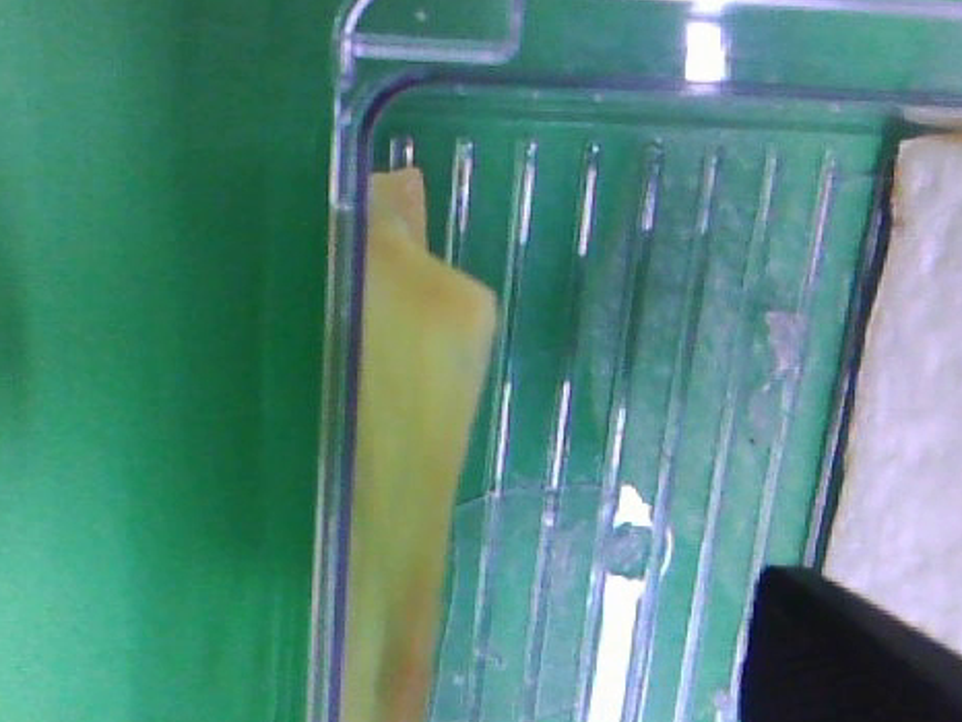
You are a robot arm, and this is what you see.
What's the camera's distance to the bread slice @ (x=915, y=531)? 17.8 centimetres.
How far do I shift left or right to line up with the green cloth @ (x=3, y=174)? 5.2 centimetres to the left.
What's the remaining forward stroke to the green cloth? 6.2 centimetres.
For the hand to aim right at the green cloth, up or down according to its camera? Up.
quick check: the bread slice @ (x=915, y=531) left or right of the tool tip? Right.
